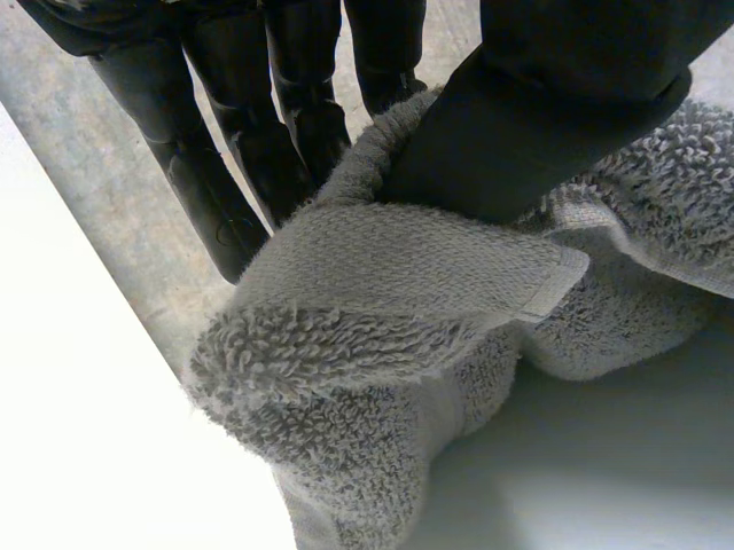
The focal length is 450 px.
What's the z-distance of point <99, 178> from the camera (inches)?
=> Around 23 inches.
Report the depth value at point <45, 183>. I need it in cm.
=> Around 56 centimeters.
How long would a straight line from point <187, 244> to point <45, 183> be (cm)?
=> Around 18 centimeters.
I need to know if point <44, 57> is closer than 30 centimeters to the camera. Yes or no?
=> No.
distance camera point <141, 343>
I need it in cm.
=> Around 60 centimeters.
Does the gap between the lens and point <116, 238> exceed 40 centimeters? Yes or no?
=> Yes.
